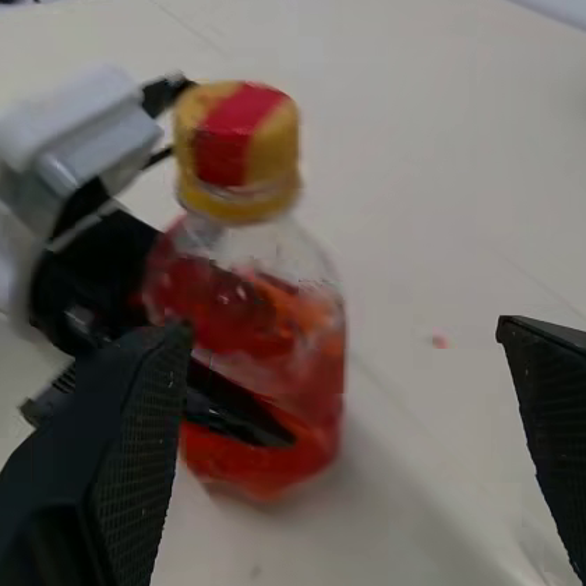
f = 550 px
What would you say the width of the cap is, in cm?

Roughly 3.0 centimetres

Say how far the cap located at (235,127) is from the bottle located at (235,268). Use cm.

Roughly 4.2 centimetres

